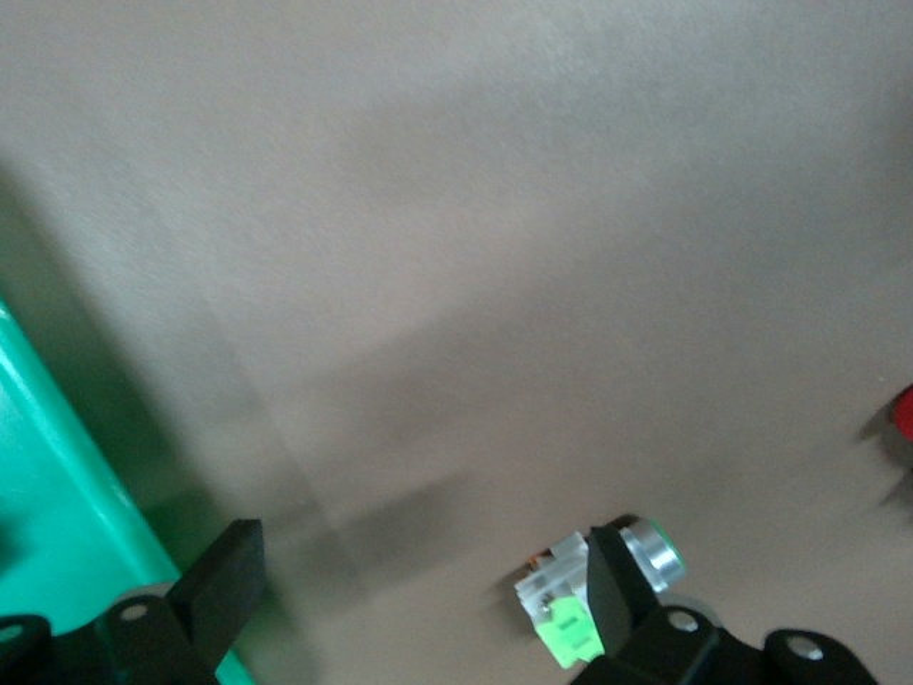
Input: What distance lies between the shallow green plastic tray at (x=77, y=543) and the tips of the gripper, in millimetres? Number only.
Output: 132
